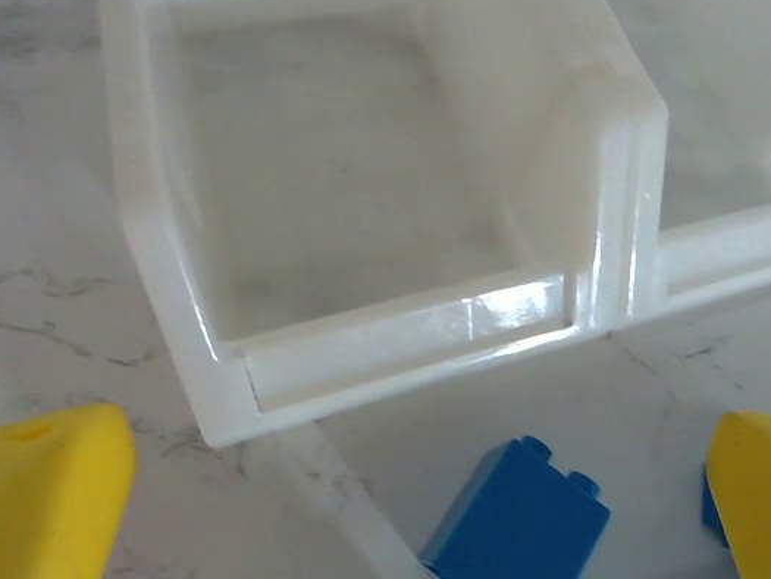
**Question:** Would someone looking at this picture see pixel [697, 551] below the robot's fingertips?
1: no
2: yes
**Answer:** 2

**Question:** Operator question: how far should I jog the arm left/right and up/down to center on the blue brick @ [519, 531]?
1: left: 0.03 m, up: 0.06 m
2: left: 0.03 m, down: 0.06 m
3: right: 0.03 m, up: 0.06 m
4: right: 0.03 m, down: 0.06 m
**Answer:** 4

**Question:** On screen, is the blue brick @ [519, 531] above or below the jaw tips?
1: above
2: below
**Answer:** 2

